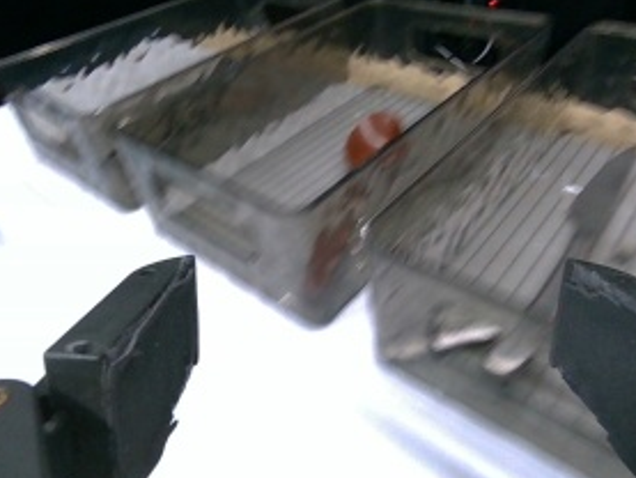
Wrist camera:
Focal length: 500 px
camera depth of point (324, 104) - 0.422 m
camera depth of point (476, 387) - 0.193 m
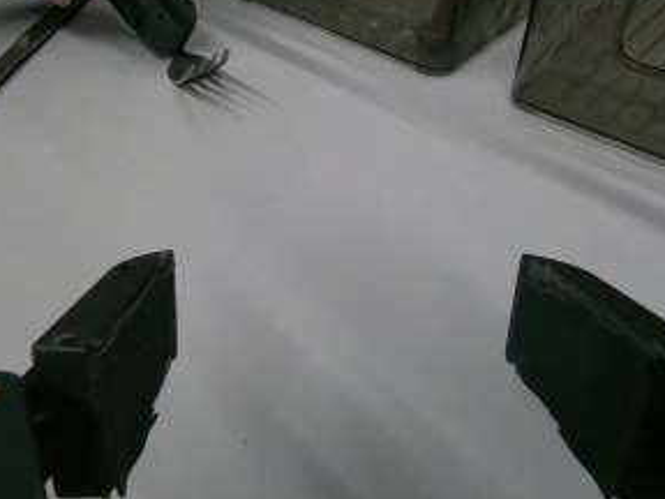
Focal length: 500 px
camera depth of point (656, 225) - 0.166 m
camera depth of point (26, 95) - 0.242 m
